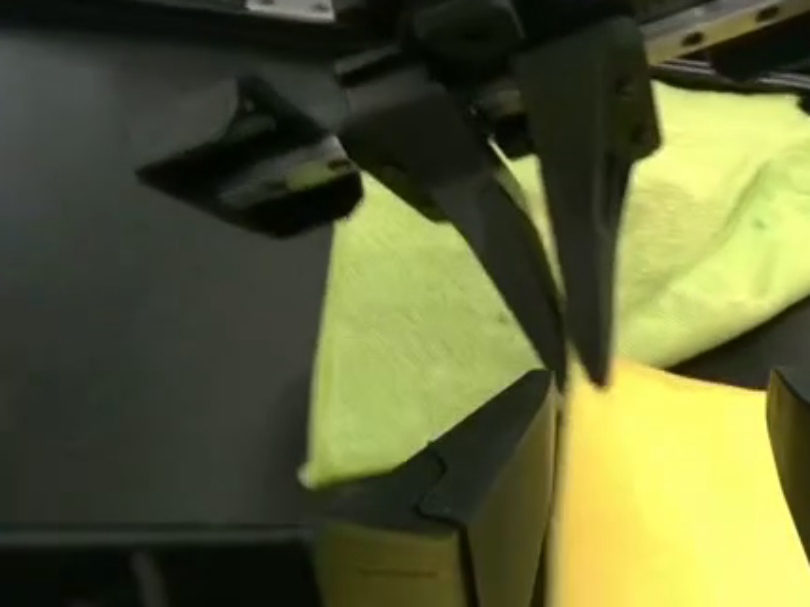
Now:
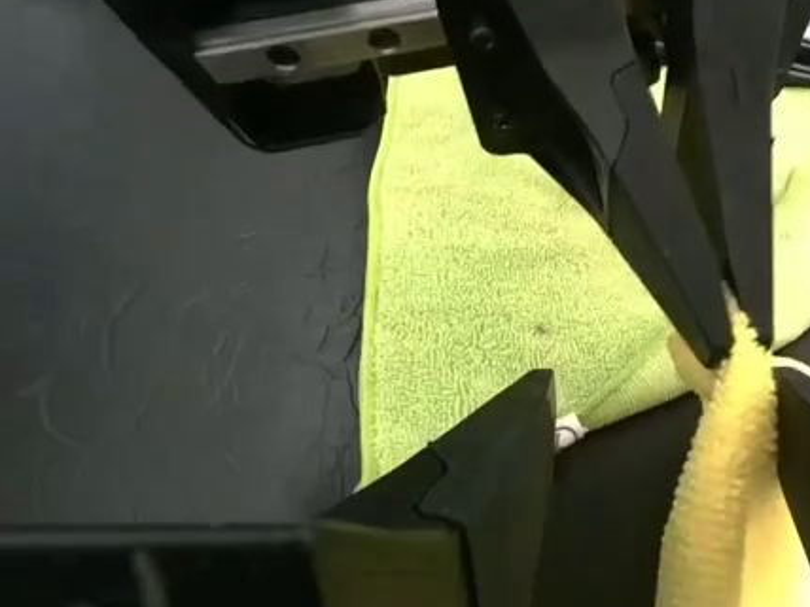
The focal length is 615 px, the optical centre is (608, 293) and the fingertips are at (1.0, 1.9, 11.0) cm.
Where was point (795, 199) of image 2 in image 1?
[768, 191]
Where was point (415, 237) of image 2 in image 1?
[380, 242]
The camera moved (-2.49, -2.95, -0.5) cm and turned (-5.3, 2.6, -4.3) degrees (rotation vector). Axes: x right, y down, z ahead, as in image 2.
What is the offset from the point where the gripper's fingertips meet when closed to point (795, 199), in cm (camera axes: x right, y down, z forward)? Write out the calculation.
Match in image 1: (768, 191)
Lens distortion: small
Without the rotation = (768, 191) rotated by (5.3, -2.6, 4.3) degrees = (751, 144)
Parallax in y = 144 - 199 = -55 px
Pixels from centre = 144 - 293 = -149 px
Depth = (focal length * move down - pixels from centre * move ahead) / parallax = (615 * (-2.95) - (-149) * (-0.5)) / (-55) = (-1814.25 - 74.5) / (-55) = -1888.75 / (-55) = 34.3 cm
Right of the camera = (x - centre x) * depth / focal length = (795 - 608) * 34.3 / 615 = 10.4 cm
Down from the camera = (y - centre y) * depth / focal length = (199 - 293) * 34.3 / 615 = -5.2 cm
From the fingertips = (right, down, depth) - fingertips = (10.4, -5.2, 34.3) - (1.0, 1.9, 11.0) = (9.4, -7.1, 23.3) cm
If I closed now, would that point be between the fingertips? no
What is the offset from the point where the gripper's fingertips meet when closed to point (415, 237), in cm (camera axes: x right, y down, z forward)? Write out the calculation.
Match in image 1: (380, 242)
Lens distortion: small
Without the rotation = (380, 242) rotated by (5.3, -2.6, 4.3) degrees = (351, 164)
Parallax in y = 164 - 237 = -73 px
Pixels from centre = 164 - 293 = -129 px
Depth = (focal length * move down - pixels from centre * move ahead) / parallax = (615 * (-2.95) - (-129) * (-0.5)) / (-73) = (-1814.25 - 64.5) / (-73) = -1878.75 / (-73) = 25.7 cm
Right of the camera = (x - centre x) * depth / focal length = (415 - 608) * 25.7 / 615 = -8.1 cm
Down from the camera = (y - centre y) * depth / focal length = (237 - 293) * 25.7 / 615 = -2.3 cm
From the fingertips = (right, down, depth) - fingertips = (-8.1, -2.3, 25.7) - (1.0, 1.9, 11.0) = (-9.1, -4.2, 14.7) cm
If I closed now, would that point be between the fingertips? no
